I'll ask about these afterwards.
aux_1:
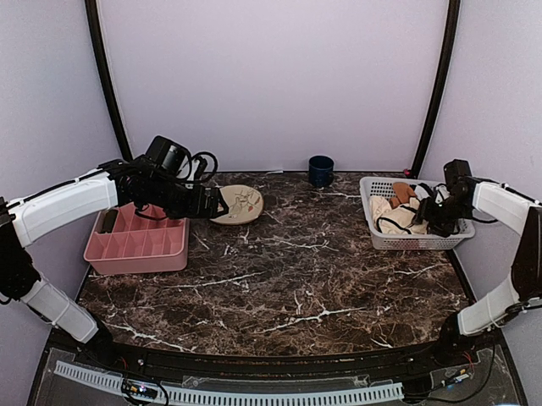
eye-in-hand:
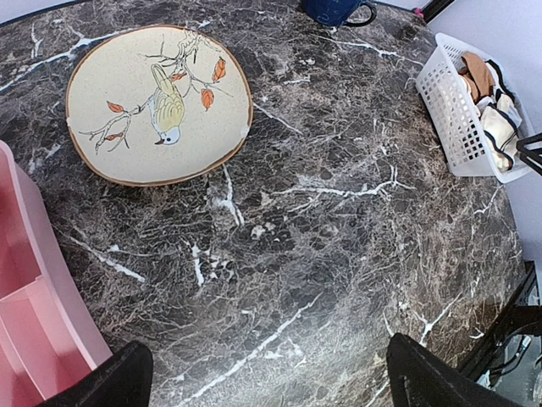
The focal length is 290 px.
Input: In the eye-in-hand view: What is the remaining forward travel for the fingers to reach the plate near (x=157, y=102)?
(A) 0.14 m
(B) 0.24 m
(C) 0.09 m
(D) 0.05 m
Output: (B)
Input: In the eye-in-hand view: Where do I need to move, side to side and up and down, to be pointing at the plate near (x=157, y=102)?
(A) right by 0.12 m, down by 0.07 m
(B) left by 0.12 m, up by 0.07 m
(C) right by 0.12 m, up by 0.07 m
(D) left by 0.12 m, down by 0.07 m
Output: (B)
